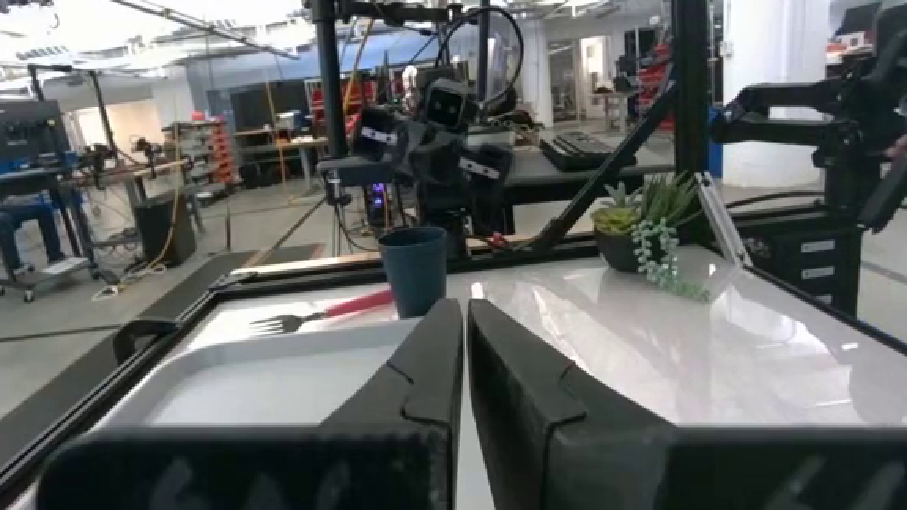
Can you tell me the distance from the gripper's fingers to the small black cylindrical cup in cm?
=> Around 42.5cm, I'd say.
